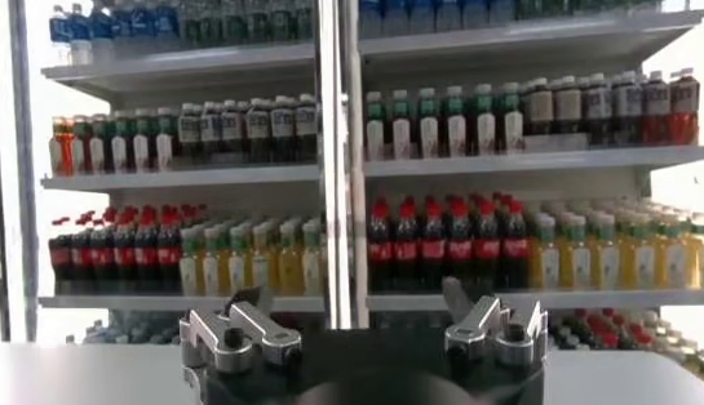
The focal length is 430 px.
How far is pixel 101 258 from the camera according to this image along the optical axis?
1.258m

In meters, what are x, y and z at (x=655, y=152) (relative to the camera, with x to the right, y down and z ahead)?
(0.750, -0.123, 1.055)

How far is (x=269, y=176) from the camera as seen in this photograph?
1166 millimetres

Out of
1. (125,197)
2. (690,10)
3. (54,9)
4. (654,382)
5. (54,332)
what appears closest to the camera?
(654,382)

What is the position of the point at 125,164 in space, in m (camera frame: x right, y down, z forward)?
(-0.685, -0.115, 1.286)

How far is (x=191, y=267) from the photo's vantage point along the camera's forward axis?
1.221 metres

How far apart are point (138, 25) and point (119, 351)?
1.040 metres

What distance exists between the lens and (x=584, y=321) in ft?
3.904

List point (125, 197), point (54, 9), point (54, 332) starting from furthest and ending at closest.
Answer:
point (54, 332) > point (125, 197) > point (54, 9)

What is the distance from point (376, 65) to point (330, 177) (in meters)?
0.434

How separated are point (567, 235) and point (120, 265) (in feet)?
4.077

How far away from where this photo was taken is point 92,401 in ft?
1.681

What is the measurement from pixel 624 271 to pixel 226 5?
4.299 ft

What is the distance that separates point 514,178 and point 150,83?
1.267m

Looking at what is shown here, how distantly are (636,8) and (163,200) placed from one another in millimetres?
1598

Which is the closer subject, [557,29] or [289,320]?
[557,29]

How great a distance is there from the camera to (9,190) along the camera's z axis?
6.522 ft

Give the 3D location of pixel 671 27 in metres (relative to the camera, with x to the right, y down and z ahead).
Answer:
(0.819, -0.449, 1.092)

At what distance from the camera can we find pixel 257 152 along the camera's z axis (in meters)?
1.237

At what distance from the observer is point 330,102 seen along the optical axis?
3.389 ft

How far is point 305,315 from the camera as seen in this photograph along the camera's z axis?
4.425ft

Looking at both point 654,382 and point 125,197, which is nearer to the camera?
point 654,382

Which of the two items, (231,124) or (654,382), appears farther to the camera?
(231,124)
